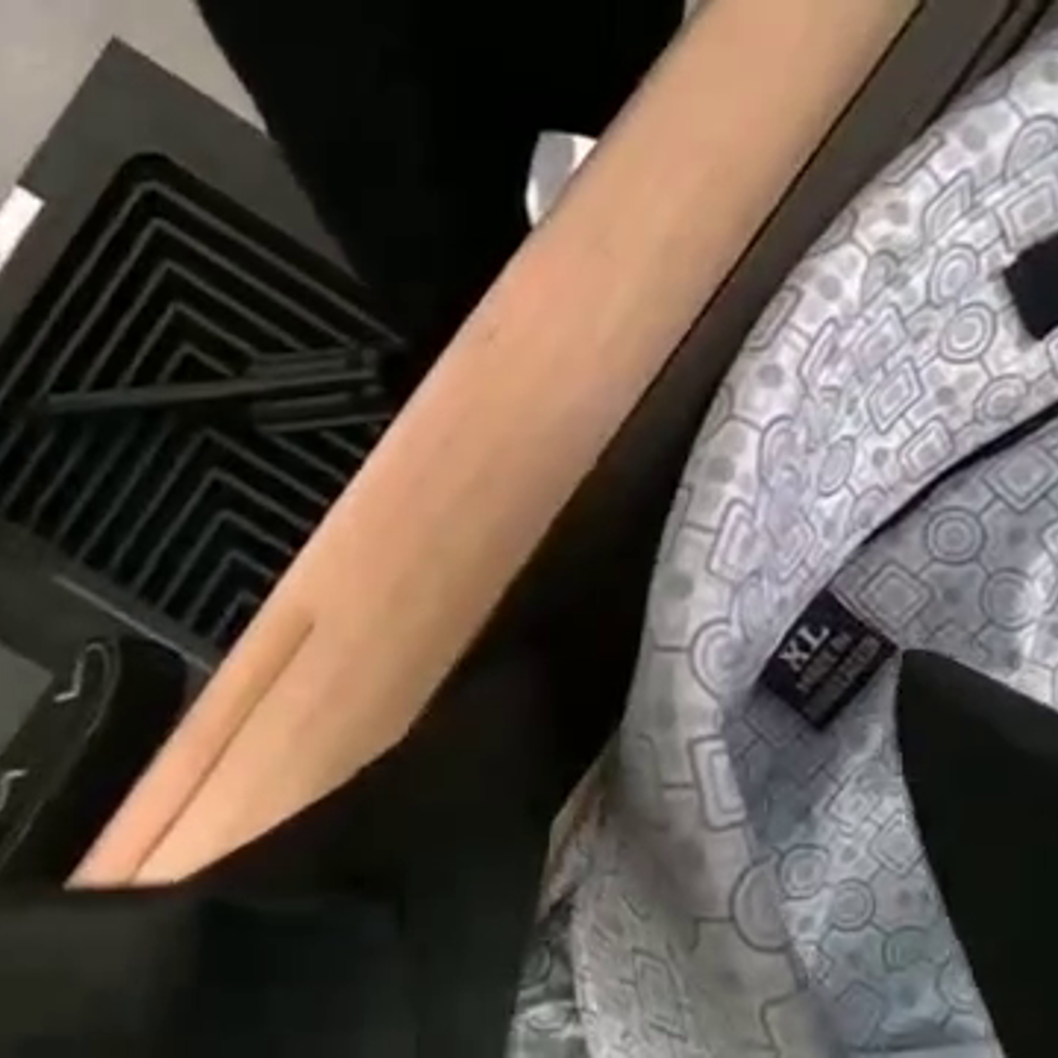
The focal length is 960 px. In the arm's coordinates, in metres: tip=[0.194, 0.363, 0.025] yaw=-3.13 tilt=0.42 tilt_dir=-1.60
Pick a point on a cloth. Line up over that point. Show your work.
Cloth: at (756, 941)
Going straight down, the gripper lands at: (738, 703)
Gap right in the picture ≈ 0.000 m
Gap up in the picture ≈ -0.021 m
Picture right, in the arm's axes = (cos(yaw), sin(yaw)) = (cos(-3.13), sin(-3.13)) = (-1.000, -0.012)
Picture up, in the arm's axes = (-sin(yaw), cos(yaw)) = (0.012, -1.000)
Move = gap right × picture right + gap up × picture up = 0.000 × (-1.000, -0.012) + (-0.021) × (0.012, -1.000) = (0.000, 0.021) m
New position = tip + move = (0.194, 0.363) + (0.000, 0.021) = (0.194, 0.384) m
Distance to move = √(0.000² + 0.021²) = 0.021 m
Lined up already (within 0.02 m)? 0.021 ≥ 0.02, so no
